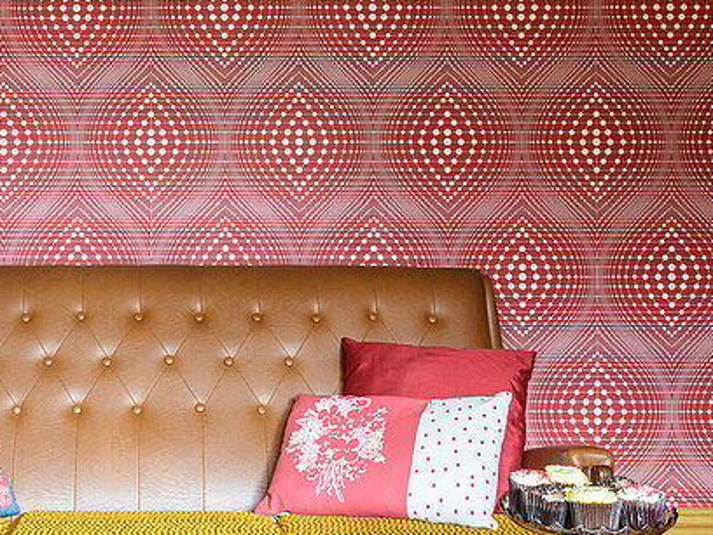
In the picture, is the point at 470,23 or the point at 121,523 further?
the point at 470,23

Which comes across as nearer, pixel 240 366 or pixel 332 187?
pixel 240 366

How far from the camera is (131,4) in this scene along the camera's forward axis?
3.42m

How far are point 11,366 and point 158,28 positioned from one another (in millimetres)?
1107

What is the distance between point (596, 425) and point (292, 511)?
1233mm

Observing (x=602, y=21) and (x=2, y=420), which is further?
(x=602, y=21)

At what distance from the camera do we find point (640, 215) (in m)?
3.68

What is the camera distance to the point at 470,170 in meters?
3.59

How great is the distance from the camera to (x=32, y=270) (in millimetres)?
2996

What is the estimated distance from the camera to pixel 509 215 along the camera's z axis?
361cm

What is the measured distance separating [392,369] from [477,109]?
101cm

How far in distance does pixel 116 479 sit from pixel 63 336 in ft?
1.26

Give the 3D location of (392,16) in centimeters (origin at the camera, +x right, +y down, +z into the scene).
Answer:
(9, -71, 356)

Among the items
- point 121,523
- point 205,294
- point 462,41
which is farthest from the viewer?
point 462,41

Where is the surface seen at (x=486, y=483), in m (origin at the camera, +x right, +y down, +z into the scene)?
(0.27, 0.46, 2.66)

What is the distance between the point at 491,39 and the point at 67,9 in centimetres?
121

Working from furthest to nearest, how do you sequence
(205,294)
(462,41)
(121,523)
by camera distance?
1. (462,41)
2. (205,294)
3. (121,523)

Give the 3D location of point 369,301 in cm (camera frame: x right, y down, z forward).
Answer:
(3, 9, 309)

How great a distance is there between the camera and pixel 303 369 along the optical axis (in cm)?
300

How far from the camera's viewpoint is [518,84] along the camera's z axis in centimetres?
362

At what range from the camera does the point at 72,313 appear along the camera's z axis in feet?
9.68

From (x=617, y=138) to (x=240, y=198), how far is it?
1.09 metres

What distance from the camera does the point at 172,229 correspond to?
343 cm
